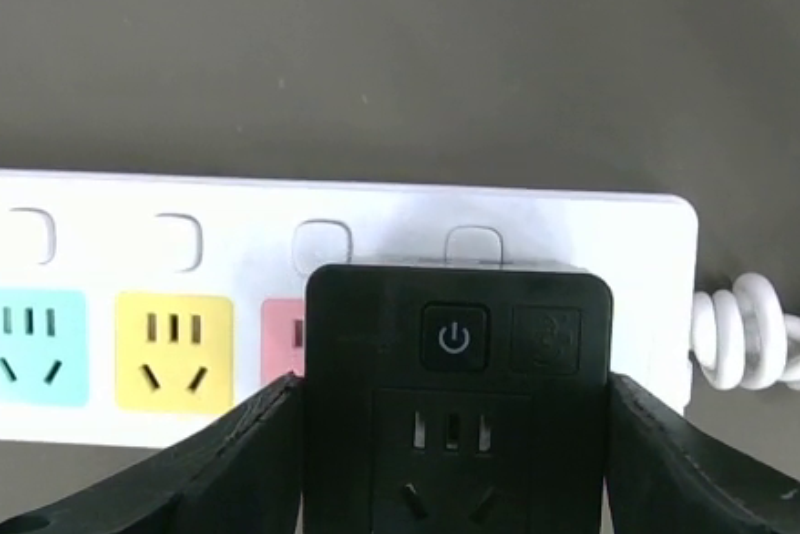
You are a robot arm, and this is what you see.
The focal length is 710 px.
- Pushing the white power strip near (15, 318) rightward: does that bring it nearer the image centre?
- Yes.
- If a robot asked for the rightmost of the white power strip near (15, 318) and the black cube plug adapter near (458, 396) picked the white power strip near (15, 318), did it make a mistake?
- Yes.
